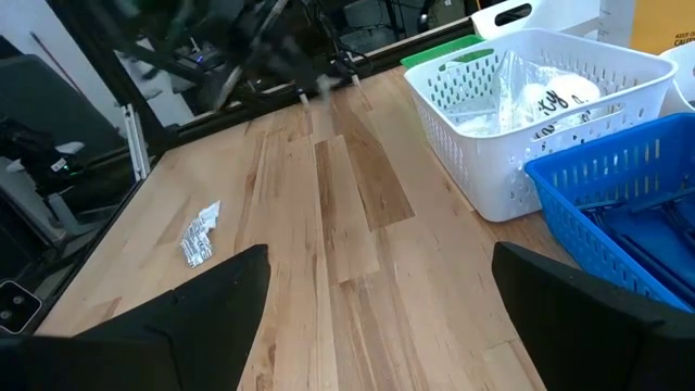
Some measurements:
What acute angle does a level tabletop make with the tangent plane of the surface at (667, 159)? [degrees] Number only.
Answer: 80
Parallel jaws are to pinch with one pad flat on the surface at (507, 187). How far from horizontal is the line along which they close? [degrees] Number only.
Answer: 7
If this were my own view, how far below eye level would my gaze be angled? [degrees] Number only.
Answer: 33
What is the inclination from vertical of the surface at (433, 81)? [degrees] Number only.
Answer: 11
